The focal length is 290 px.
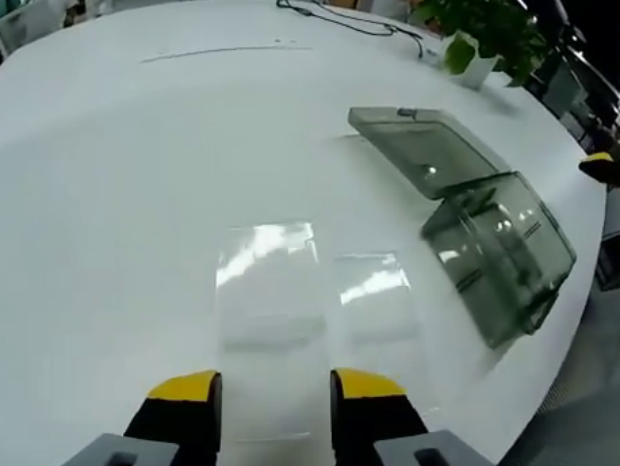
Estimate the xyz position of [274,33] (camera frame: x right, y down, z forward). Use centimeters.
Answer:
(-5.7, -39.6, 46.2)

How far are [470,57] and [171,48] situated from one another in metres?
0.627

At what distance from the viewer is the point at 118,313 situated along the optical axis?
12.9 cm

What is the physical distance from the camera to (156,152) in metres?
0.206

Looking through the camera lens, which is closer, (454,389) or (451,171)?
(454,389)

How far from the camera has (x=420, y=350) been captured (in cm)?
16.2

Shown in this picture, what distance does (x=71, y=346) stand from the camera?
0.355 feet

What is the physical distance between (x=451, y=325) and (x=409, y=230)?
8.0 cm

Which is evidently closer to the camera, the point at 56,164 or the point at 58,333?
the point at 58,333

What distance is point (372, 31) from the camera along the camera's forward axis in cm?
68.2

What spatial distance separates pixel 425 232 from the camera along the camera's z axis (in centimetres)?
22.1

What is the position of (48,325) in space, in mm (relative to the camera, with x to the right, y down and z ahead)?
(-153, 54, 108)

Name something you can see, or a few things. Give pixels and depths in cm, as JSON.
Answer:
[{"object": "dividers", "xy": [299, 287], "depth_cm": 16.8}, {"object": "box", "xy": [497, 249], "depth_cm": 23.6}]

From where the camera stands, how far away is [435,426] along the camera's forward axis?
13.4 cm

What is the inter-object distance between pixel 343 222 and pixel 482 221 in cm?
16.1

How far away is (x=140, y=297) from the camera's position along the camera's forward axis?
0.455 feet

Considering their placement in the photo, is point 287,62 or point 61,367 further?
point 287,62

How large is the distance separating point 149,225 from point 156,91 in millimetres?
198
